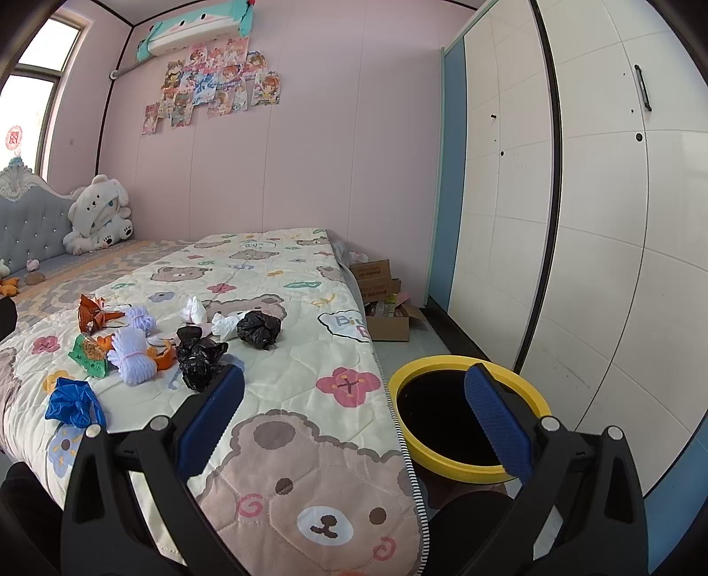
[request] The wardrobe near 575,200 is how far from the camera?
A. 0.61 meters
B. 0.40 meters
[reply] A
[request] what depth is the yellow-rimmed bin near 469,421 at
A. 0.32 meters
B. 0.47 meters
[reply] B
[request] For the log: distance between the yellow-rimmed bin near 469,421 and the wardrobe near 575,200?
A. 1.52 meters
B. 0.73 meters
[reply] B
[request] The spot at 310,184 vs the spot at 174,337, which is nearer the lens?
A. the spot at 174,337
B. the spot at 310,184
[reply] A
